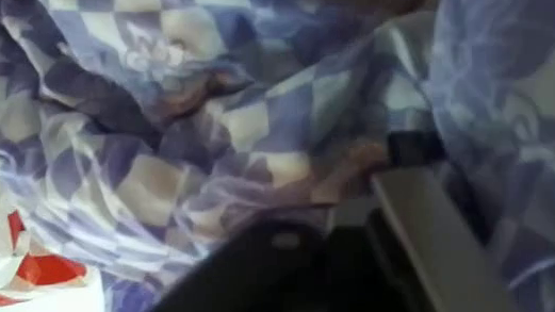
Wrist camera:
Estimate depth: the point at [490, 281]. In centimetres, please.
9.9
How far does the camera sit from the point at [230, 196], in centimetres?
17.4
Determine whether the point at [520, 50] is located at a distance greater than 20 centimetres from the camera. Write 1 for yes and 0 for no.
0
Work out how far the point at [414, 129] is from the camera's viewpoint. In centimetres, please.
14.9
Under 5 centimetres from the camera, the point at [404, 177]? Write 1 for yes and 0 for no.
0
